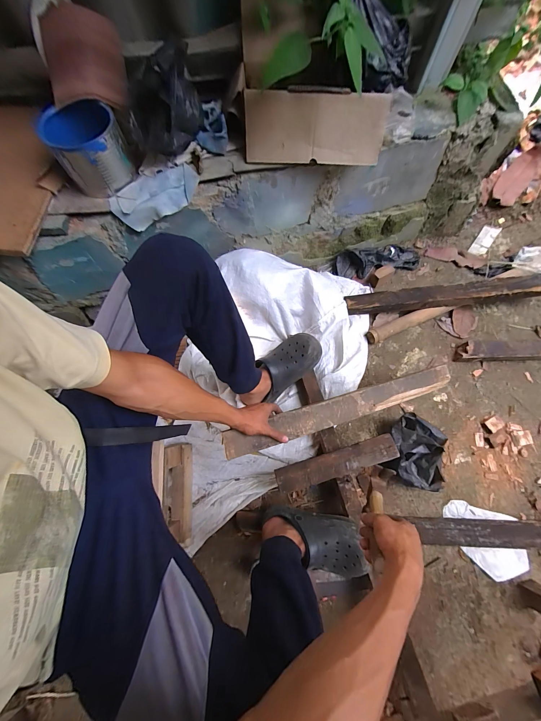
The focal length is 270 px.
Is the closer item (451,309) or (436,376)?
(436,376)

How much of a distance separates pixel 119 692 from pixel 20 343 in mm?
391

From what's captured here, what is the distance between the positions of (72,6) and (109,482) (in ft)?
3.14

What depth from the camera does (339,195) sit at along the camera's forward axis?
81.4 centimetres

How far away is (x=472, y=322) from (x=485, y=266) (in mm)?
229

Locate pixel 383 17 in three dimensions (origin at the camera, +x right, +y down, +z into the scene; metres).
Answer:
(0.233, -0.711, 0.561)

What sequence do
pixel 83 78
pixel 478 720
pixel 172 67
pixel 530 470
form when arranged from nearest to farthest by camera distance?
1. pixel 478 720
2. pixel 172 67
3. pixel 83 78
4. pixel 530 470

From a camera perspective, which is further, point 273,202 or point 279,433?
point 273,202

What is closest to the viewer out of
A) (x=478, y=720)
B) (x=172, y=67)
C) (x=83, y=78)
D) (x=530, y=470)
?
(x=478, y=720)

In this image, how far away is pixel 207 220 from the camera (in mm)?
729

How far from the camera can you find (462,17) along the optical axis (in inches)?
24.79

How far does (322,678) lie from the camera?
0.23 m

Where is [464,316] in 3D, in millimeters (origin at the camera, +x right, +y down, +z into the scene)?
(671, -153, 938)

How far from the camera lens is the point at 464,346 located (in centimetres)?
89.6

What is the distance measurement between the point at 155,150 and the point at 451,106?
79.1 centimetres

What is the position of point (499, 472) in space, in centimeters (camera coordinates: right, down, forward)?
(66.1, 32.5, 78.3)

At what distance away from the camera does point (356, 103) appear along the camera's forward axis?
1.944 ft

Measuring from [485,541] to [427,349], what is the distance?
545 millimetres

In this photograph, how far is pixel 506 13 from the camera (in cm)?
66.2

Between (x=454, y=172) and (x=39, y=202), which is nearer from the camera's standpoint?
(x=39, y=202)

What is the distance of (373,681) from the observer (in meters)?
0.23

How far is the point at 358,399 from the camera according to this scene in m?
0.68

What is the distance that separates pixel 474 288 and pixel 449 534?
0.72 m
